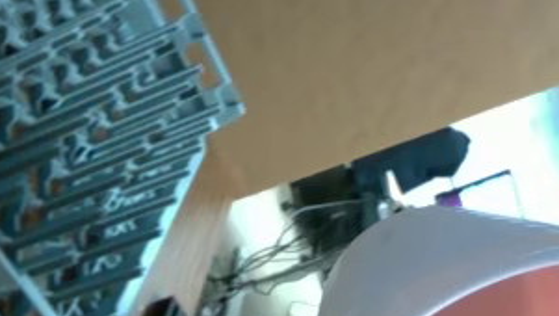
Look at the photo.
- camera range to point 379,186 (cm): 352
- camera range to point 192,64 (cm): 76
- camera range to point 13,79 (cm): 49
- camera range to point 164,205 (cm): 55
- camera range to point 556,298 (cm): 13
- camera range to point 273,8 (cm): 82
